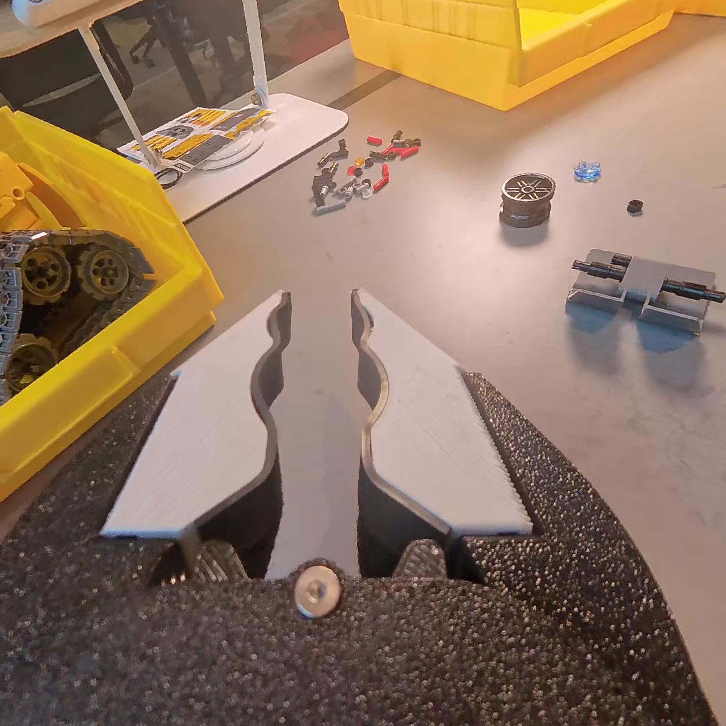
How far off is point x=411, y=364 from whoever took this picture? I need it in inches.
4.0 in
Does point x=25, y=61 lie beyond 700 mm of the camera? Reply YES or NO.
YES
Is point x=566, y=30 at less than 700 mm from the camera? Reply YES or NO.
YES
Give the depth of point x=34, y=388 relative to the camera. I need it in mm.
181 mm
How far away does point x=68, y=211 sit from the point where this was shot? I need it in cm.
25.1 cm
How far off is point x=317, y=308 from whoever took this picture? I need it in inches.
9.9 in
